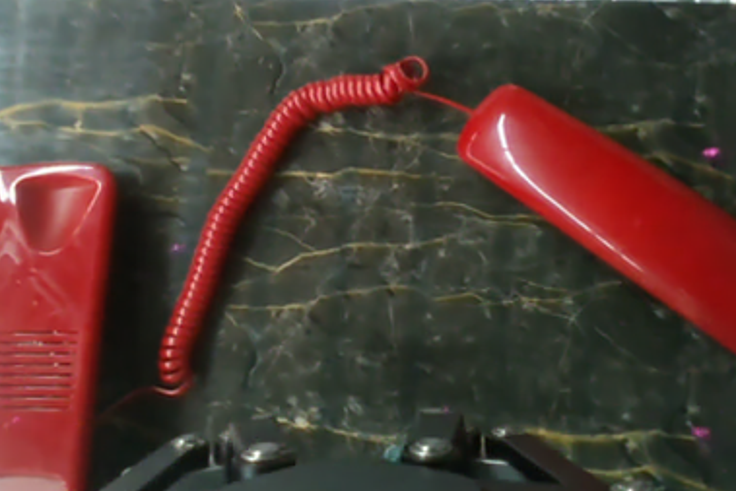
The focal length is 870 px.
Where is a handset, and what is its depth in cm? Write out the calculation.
Location: (653, 229)
Endpoints: (633, 279), (694, 194)
Apparent span = √((694 - 633)² + (279 - 194)²) = 105 px
Actual span ≈ 4.5 cm
Depth = focal length × actual span / apparent span = 870 × 4.5 / 105 = 37.3 cm
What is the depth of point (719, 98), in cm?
42.2
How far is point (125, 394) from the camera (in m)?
0.43
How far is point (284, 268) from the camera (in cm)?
43.4
